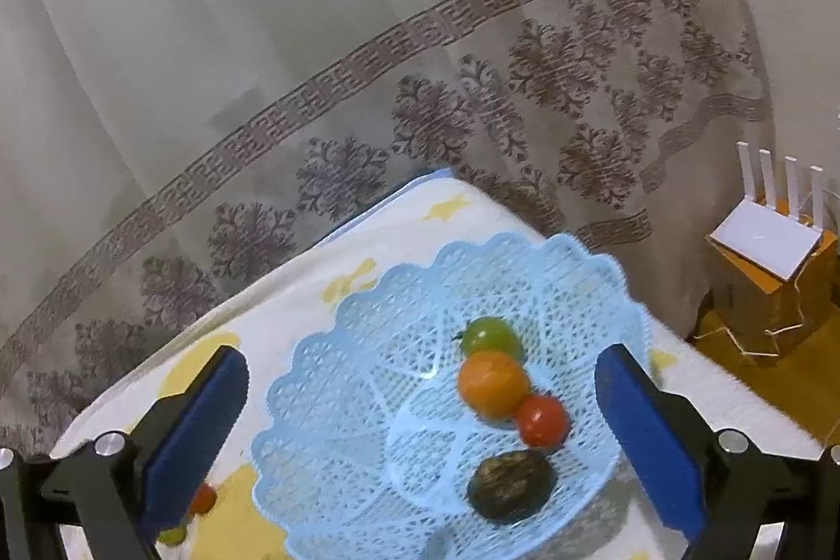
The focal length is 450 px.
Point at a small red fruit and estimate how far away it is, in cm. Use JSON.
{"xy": [542, 421], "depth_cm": 18.8}
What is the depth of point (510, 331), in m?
0.24
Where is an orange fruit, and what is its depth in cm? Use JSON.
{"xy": [493, 385], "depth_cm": 20.7}
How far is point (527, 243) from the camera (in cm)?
26.4
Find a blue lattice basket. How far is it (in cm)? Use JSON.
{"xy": [351, 405], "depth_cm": 26.6}
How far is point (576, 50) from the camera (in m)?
0.52
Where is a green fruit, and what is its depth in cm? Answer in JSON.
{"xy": [493, 338], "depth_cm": 24.3}
